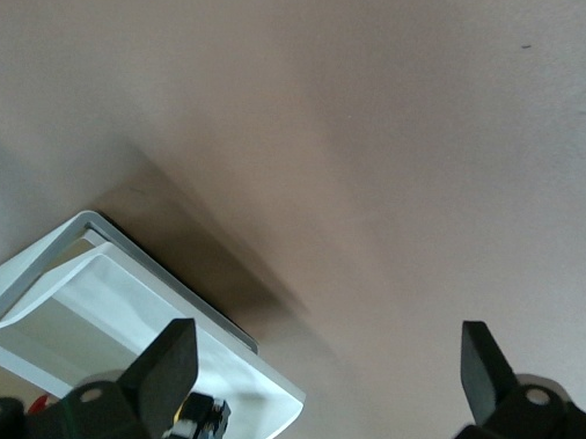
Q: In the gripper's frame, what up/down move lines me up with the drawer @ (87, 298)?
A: 9.7 cm down.
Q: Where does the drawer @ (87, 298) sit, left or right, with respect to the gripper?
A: Left.
